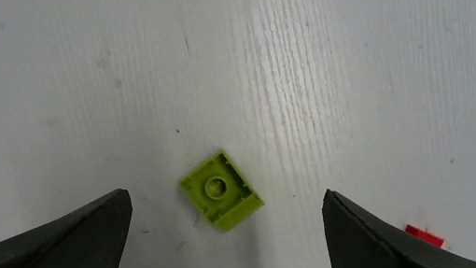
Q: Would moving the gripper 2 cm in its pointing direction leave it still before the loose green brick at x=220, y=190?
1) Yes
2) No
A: 1
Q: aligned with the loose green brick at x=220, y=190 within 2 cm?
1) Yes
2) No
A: 2
